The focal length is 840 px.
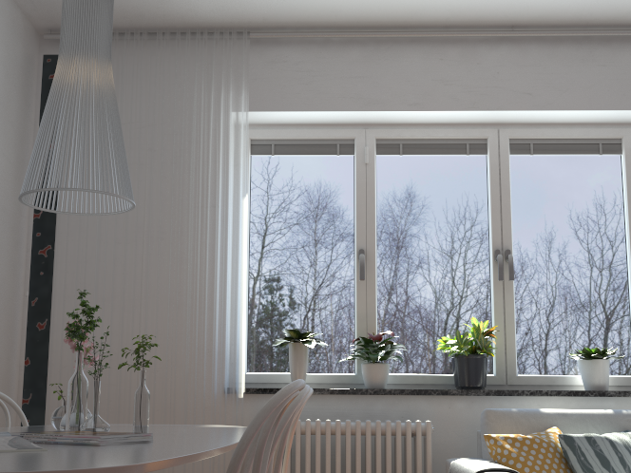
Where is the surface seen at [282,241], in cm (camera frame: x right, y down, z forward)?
(-19, 3, 479)

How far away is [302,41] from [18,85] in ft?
5.11

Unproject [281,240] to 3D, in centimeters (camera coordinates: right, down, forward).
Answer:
(-19, 2, 479)

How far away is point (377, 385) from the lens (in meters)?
4.41

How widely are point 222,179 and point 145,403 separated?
222 cm

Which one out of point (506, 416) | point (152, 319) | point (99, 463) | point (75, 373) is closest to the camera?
point (99, 463)

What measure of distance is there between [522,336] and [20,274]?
2744mm

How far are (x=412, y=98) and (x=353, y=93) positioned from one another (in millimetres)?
330

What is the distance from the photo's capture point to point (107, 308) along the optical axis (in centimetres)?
439

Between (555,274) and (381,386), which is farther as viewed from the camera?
(555,274)

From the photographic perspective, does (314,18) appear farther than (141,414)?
Yes

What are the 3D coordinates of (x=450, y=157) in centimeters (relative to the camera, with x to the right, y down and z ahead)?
(78, -45, 487)

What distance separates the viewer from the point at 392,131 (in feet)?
16.0

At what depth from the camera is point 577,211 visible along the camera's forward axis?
480cm

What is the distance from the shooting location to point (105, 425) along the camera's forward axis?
230cm

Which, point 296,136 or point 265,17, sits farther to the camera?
point 296,136

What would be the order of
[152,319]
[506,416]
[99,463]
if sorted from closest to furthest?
[99,463] < [506,416] < [152,319]

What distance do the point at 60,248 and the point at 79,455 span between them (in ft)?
10.1

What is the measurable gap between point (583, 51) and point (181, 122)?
2241 mm

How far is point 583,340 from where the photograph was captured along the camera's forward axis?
467 centimetres

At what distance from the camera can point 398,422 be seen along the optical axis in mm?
4123

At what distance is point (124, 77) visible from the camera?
4620 mm

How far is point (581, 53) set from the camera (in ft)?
15.5
